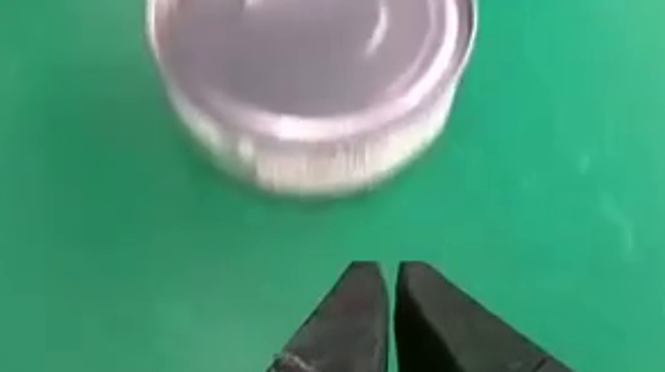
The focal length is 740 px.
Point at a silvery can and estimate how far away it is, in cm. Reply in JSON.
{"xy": [316, 30], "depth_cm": 18.3}
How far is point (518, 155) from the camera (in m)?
0.211
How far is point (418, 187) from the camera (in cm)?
20.6
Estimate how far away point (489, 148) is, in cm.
21.2
